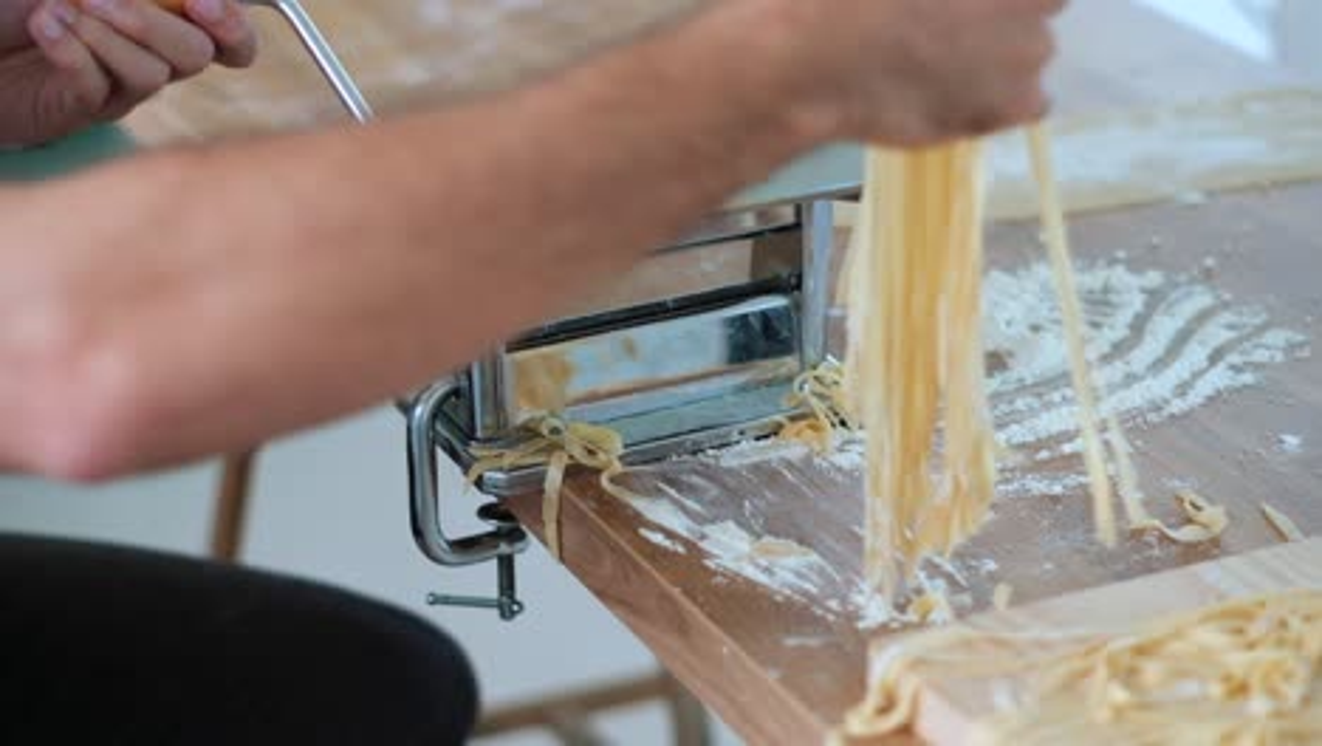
Prompt: How far is the chair leg @ (233, 507) from where the picture was taken?
Response: about 184.8cm

Prompt: Determine the distance from the pasta machine roller @ (645, 357) to the chair leg @ (233, 507).
Response: about 66.2cm

Prompt: Range to the pasta machine roller @ (645, 357)?
Response: about 123.8cm

Prompt: How much farther into the scene does the spot at pixel (1218, 230) lie than the spot at pixel (1004, 18)?
Response: about 45.0cm

Prompt: Report the depth value at the spot at pixel (766, 114).
Response: about 94.9cm

Prompt: Estimate depth: the spot at pixel (467, 170).
Response: about 92.5cm

Prompt: What's the distance between the spot at pixel (1004, 18) and the spot at pixel (467, 170)?
Response: about 18.6cm

